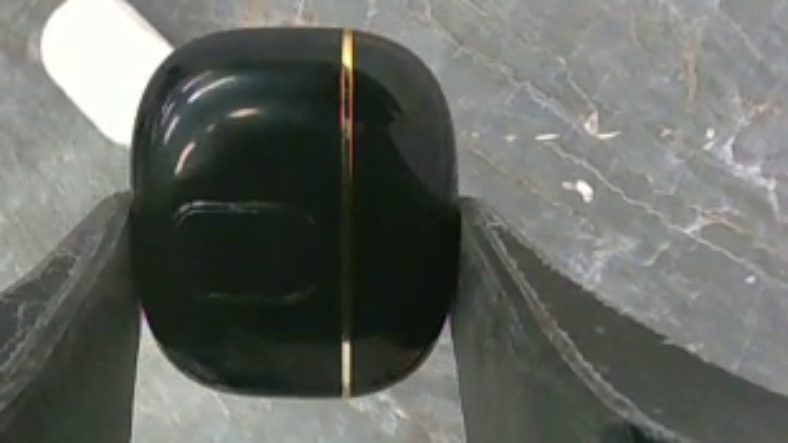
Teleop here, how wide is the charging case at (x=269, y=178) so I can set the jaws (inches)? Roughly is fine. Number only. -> 2
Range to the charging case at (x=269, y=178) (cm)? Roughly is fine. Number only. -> 13
